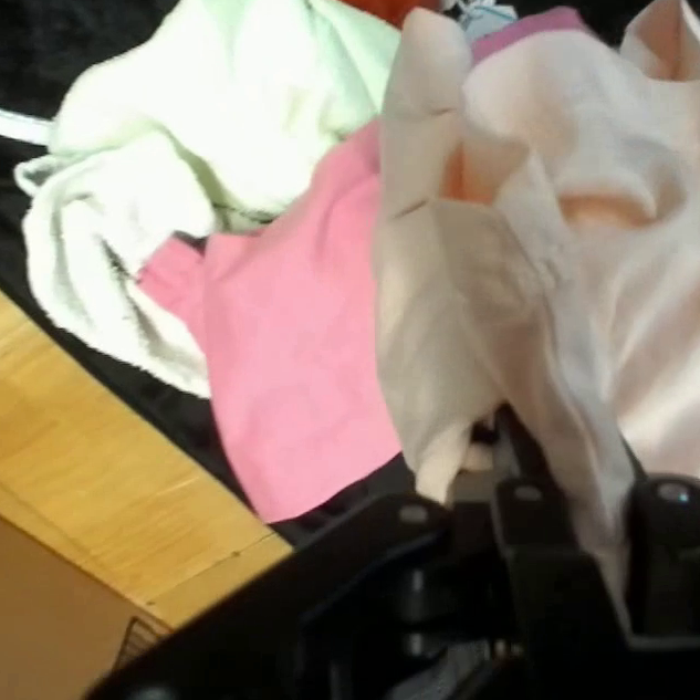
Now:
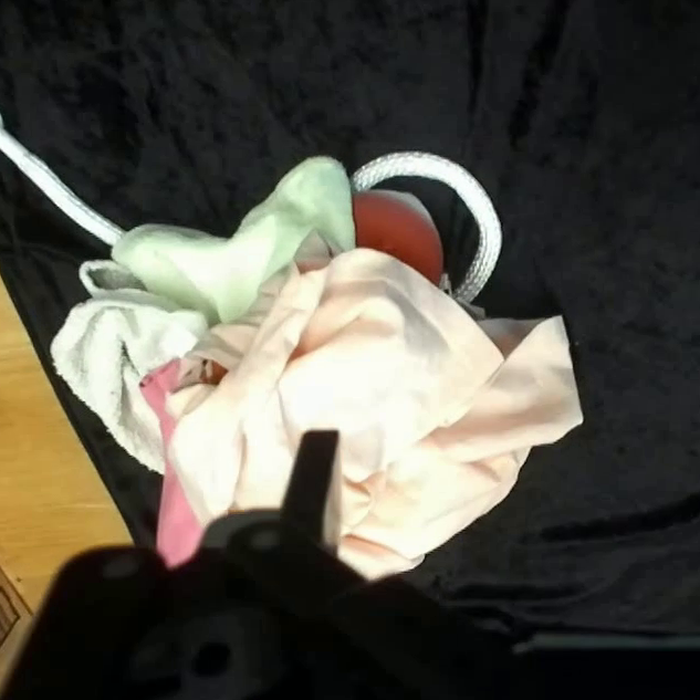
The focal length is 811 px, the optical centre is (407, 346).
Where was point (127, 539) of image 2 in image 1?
[240, 509]
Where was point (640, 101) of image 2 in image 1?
out of view
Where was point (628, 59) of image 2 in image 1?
out of view
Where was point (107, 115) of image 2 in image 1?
out of view
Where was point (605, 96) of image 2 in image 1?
out of view
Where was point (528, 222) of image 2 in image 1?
out of view
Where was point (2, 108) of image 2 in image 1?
out of view
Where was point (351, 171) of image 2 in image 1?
out of view
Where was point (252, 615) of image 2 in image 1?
on the gripper
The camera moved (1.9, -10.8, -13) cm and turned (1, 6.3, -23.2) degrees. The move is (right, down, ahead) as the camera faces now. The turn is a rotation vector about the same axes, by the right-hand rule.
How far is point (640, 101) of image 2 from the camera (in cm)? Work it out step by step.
In image 1: out of view, so can't triangulate
Depth ≈ 46.9 cm
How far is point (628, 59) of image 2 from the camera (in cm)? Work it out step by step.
In image 1: out of view, so can't triangulate
Depth ≈ 45.9 cm
